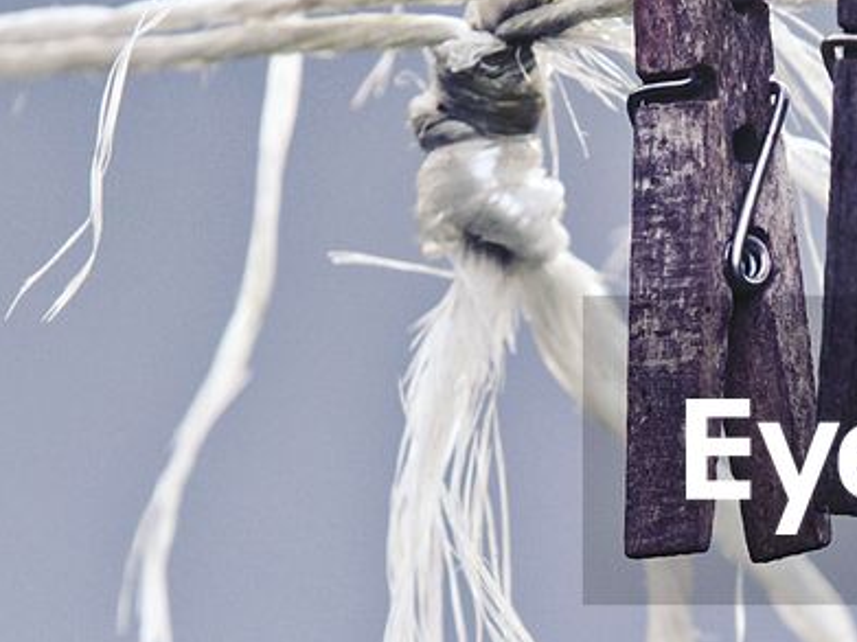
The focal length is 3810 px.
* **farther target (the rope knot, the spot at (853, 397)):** The rope knot.
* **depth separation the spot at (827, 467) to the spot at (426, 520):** 3.2 inches.
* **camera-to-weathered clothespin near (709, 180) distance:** 13.3 inches.
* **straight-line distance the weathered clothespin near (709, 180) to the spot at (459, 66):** 1.9 inches.
